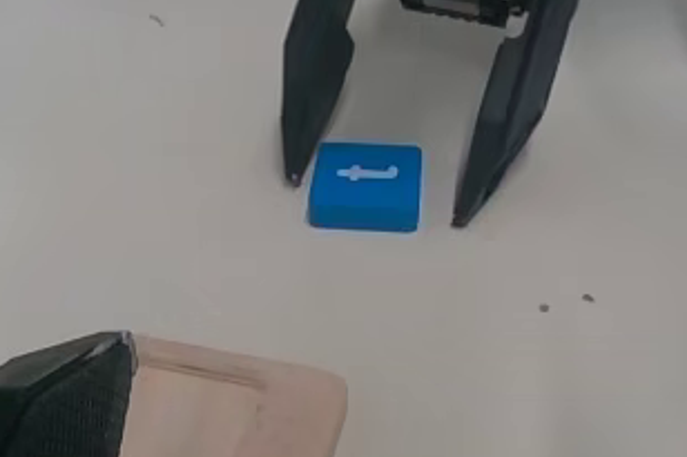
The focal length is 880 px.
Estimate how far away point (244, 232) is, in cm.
24.1
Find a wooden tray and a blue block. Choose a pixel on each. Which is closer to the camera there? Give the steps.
Wooden tray: at (233, 426), depth ≈ 18.9 cm
Blue block: at (366, 188), depth ≈ 24.6 cm
Depths: 18.9 < 24.6
Answer: wooden tray
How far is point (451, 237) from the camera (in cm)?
23.9
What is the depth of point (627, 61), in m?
0.31
